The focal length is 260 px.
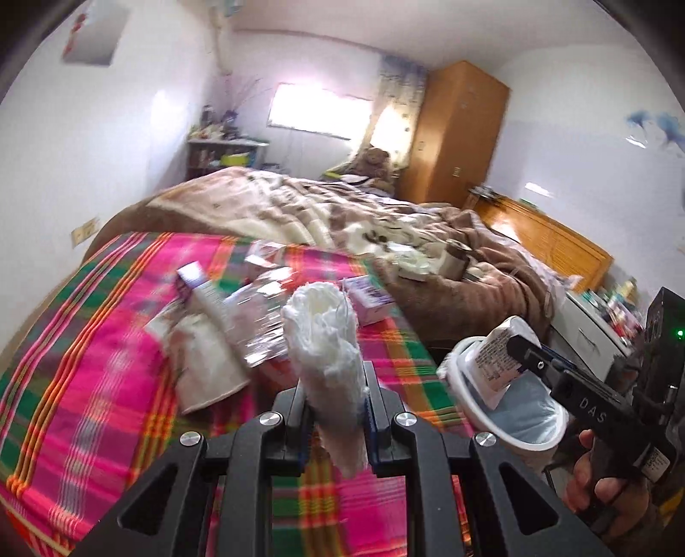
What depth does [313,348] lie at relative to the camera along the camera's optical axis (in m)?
0.08

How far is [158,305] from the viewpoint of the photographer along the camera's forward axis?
296 mm

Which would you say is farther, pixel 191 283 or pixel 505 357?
pixel 191 283

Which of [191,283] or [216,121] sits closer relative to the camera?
[191,283]

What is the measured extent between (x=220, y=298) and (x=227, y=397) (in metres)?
0.10

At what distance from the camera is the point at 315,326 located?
85 millimetres

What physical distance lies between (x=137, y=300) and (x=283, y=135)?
263.2 centimetres

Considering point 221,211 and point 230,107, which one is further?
point 230,107

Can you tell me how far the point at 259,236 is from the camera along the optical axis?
69.5 cm

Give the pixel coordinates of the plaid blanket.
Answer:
[107,364]

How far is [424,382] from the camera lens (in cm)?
30.6

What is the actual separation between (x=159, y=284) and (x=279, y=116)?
262.4cm

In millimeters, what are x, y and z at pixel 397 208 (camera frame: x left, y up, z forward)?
(-366, 588, 1592)

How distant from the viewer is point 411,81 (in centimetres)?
194.3

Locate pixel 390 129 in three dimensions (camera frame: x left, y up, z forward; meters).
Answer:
(-0.521, 1.757, 2.262)

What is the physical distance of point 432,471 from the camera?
0.177 ft

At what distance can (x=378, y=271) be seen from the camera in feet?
2.37

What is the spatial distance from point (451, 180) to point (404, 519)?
2.32m
